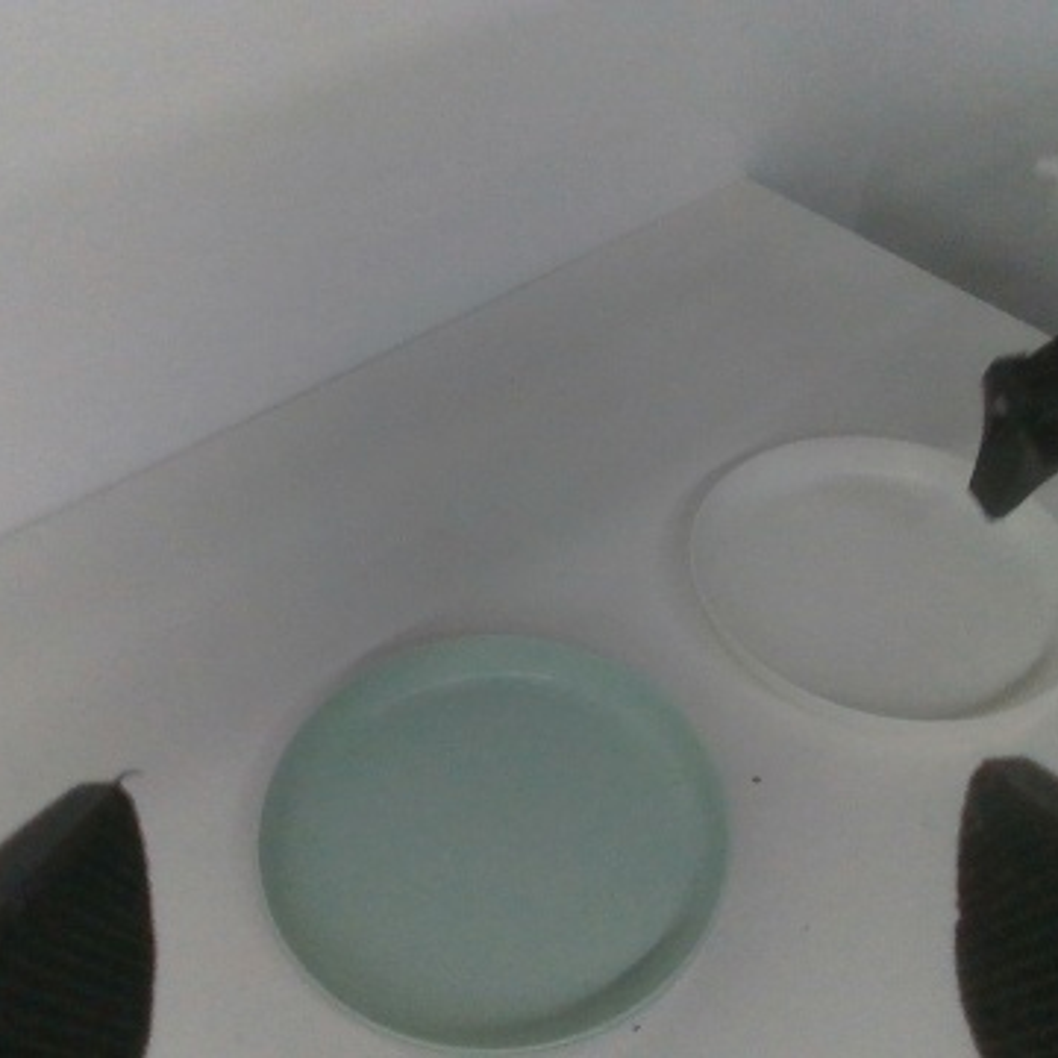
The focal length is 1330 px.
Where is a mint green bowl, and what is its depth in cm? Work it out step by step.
Location: (495, 839)
Opposite edges: (260, 841), (727, 841)
Span in the image = 727 - 260 = 467 px
Actual span ≈ 18.8 cm
Depth = focal length * actual span / span in the image = 1330 * 18.8 / 467 = 53.5 cm
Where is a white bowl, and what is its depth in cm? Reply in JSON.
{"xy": [883, 568], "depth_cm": 65.0}
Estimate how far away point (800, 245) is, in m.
0.85
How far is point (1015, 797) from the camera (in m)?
0.11
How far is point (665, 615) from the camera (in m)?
0.63
